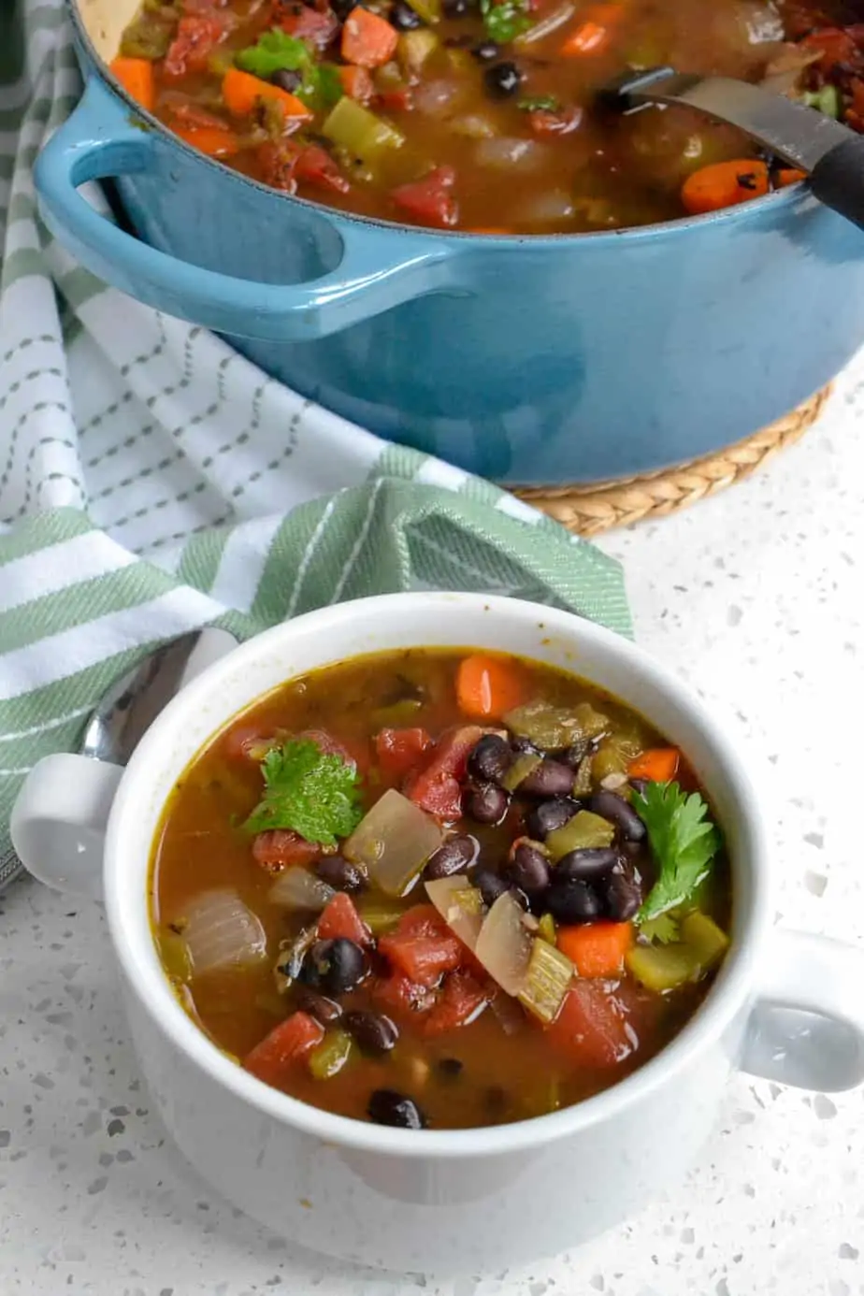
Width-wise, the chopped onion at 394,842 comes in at 1.5 cm.
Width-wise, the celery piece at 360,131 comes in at 1.2 cm.
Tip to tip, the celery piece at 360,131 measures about 2.0 cm.
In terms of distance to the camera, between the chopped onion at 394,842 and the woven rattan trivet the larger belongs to the woven rattan trivet.
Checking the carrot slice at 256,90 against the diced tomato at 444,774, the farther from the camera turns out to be the carrot slice.
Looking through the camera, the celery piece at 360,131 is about 59.4 cm away.
